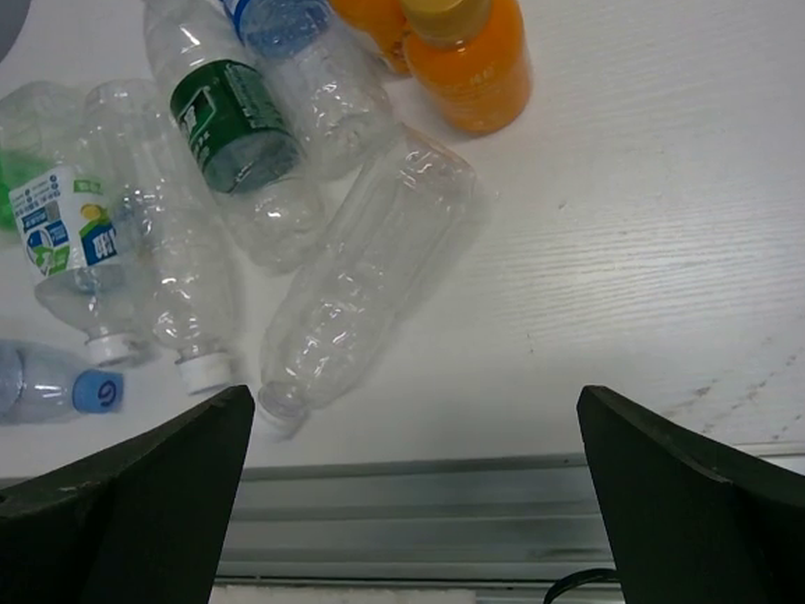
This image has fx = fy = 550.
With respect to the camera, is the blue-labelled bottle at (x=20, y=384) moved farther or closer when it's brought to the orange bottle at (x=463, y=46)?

closer

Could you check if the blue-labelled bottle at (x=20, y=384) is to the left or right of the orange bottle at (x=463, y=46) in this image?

left

